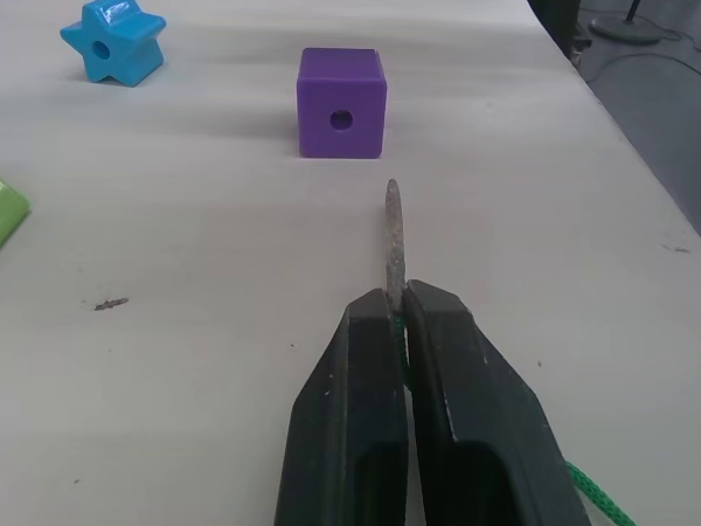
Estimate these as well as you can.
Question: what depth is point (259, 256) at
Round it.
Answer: 13 centimeters

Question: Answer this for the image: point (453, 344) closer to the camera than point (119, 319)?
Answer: yes

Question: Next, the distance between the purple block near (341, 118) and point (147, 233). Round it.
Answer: 7 centimeters

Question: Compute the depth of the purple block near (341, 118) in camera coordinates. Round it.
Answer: 16 centimeters

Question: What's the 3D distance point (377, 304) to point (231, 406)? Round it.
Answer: 4 centimeters

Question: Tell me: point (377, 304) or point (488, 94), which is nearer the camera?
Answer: point (377, 304)

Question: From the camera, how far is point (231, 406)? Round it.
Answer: 9 centimeters

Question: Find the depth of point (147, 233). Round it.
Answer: 13 centimeters

